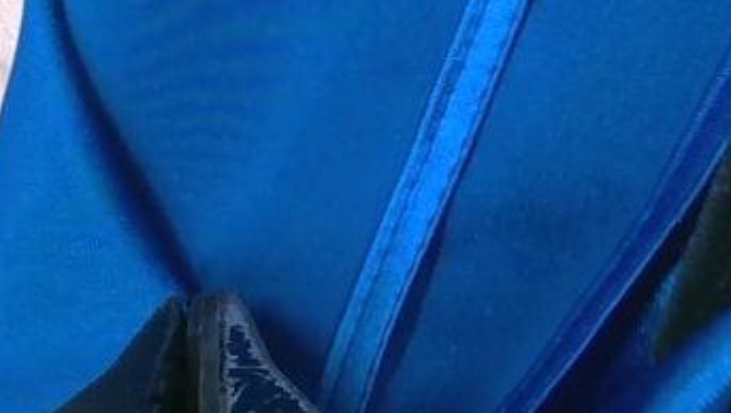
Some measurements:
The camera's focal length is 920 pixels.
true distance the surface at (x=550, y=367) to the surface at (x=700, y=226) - 2.5 inches
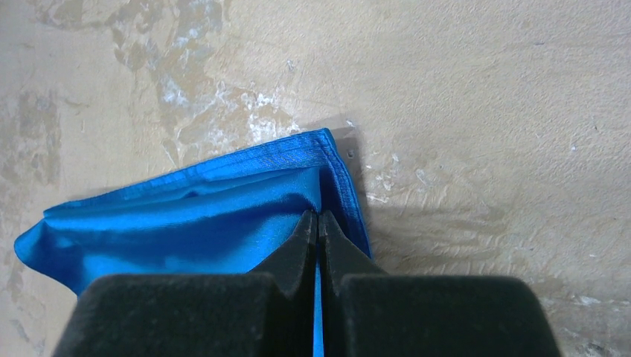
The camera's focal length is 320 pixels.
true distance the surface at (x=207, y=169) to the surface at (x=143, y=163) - 2.4 inches
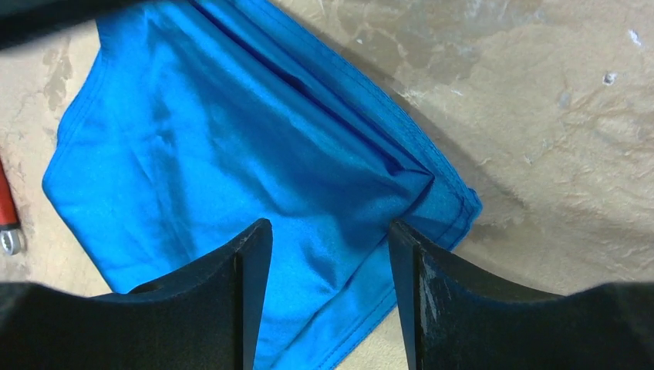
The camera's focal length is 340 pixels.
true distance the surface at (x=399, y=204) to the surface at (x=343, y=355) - 3.7 inches
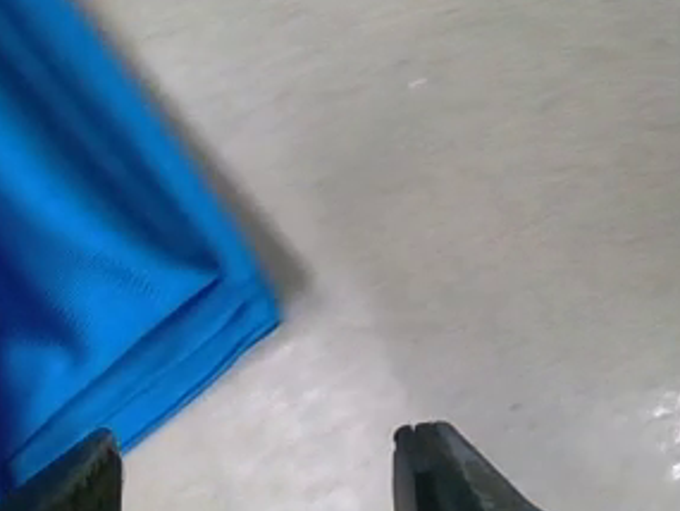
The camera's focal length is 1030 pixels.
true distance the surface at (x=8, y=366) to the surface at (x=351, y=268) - 2.9 inches
